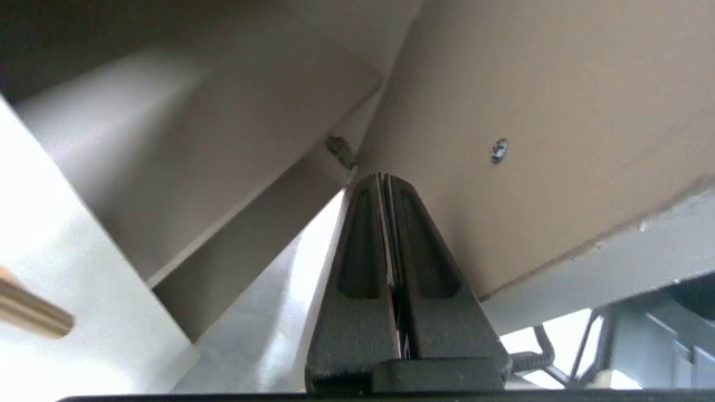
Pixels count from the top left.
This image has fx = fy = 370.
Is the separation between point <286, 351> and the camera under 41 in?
Yes
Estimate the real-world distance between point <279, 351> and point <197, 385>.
14.5 cm
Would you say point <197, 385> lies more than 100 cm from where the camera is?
No
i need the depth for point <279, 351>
67.2 cm
